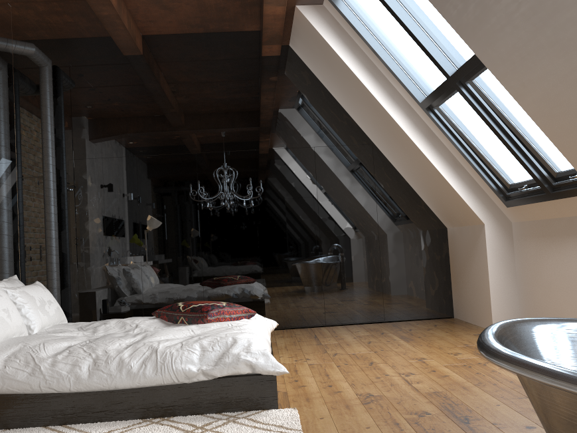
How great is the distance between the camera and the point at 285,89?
6.64 metres

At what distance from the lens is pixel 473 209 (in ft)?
18.3

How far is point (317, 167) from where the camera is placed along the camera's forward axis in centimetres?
662

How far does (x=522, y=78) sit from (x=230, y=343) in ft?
7.38

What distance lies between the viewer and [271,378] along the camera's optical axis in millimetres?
3292

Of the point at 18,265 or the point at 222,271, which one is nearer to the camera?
the point at 18,265

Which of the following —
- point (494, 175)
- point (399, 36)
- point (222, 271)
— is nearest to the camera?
point (399, 36)

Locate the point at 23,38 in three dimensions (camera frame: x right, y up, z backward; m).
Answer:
(-2.92, 1.96, -6.46)

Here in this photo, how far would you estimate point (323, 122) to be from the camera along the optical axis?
21.8ft

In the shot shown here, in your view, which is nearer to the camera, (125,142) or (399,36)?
(399,36)

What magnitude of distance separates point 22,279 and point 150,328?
2906mm

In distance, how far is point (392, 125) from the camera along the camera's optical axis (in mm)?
5740

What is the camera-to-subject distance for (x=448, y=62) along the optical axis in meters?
4.50

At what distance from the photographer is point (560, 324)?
2052mm

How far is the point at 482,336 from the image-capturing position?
1.86 metres

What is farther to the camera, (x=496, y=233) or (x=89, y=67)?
(x=89, y=67)

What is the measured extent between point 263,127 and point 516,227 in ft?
9.41

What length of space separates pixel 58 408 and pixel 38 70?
4491mm

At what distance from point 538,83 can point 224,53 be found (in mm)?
4120

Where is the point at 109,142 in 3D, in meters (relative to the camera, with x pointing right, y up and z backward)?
(-1.98, 0.82, -6.51)

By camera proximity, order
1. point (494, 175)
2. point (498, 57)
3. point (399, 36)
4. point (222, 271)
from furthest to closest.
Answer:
1. point (222, 271)
2. point (494, 175)
3. point (399, 36)
4. point (498, 57)

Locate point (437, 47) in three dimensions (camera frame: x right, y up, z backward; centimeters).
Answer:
(114, 129, -450)

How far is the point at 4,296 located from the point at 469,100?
3.61 metres
